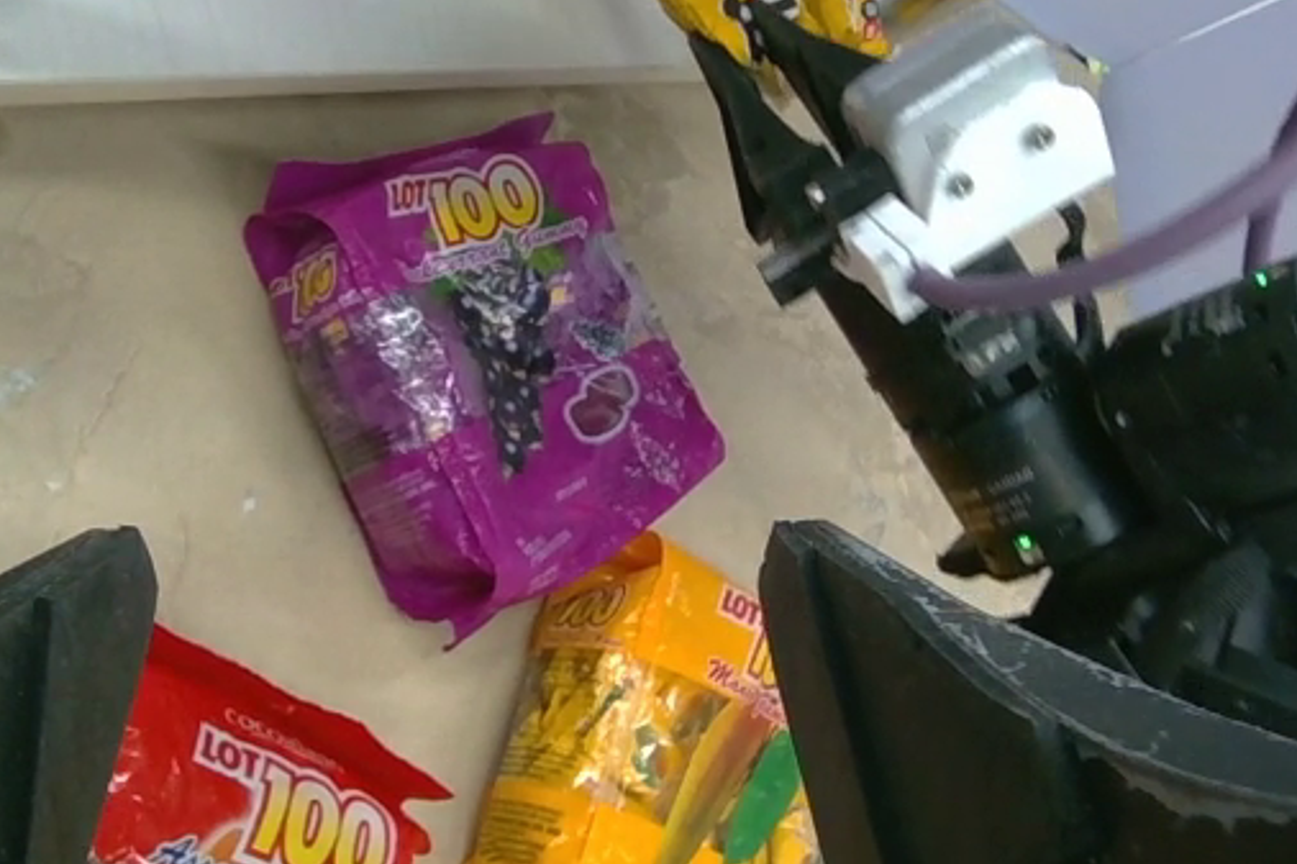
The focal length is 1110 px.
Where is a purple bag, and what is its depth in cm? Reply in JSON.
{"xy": [521, 439], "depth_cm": 39.2}
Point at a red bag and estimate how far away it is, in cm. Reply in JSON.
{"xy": [257, 837], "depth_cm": 26.9}
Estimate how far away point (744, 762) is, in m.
0.410
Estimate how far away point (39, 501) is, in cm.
33.4
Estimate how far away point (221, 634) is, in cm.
35.9
